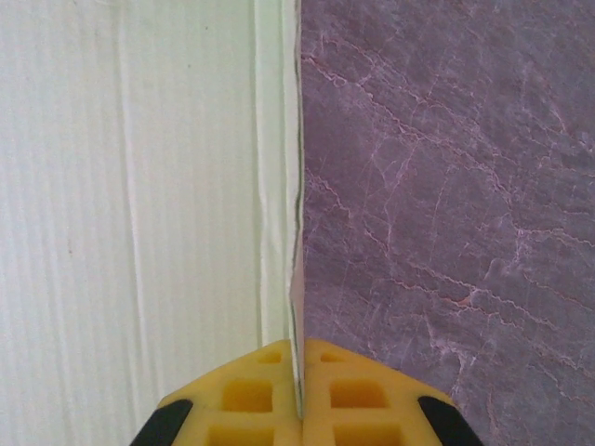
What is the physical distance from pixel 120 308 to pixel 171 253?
0.080 feet

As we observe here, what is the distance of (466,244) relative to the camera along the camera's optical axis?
17.9 centimetres

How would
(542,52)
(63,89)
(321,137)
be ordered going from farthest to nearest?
(542,52)
(321,137)
(63,89)

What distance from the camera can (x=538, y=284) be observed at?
191 millimetres

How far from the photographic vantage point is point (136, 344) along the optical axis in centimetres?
12.3

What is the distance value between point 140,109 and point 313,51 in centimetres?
8.1

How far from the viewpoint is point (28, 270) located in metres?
0.116

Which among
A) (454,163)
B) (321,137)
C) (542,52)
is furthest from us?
(542,52)

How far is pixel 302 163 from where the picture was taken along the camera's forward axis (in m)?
0.154

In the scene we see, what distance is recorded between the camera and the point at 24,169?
0.386 feet

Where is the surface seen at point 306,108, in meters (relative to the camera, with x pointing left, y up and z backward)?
(-0.002, 0.049, -0.160)

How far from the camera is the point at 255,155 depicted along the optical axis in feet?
0.461

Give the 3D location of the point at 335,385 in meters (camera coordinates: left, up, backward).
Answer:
(-0.007, -0.032, -0.070)

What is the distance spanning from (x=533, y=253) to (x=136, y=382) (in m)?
0.196

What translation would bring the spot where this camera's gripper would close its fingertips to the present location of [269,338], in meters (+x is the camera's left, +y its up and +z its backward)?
(0.012, -0.009, -0.042)

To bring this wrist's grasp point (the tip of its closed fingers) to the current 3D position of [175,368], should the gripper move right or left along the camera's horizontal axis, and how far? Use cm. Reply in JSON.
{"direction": "left", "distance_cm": 4.4}

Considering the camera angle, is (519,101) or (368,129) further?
(519,101)

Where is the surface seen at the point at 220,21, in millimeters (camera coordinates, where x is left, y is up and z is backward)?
(32, 79, -144)

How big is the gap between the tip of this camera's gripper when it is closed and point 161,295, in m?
0.059

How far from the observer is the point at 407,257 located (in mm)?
168

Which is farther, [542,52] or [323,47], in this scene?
[542,52]

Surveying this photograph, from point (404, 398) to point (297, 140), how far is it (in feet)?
0.366

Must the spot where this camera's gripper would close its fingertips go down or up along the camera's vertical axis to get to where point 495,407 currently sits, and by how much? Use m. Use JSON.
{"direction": "down", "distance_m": 0.055}

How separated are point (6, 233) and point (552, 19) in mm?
295

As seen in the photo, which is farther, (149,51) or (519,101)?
(519,101)

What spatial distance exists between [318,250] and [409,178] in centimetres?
5.8

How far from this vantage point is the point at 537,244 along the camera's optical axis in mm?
194
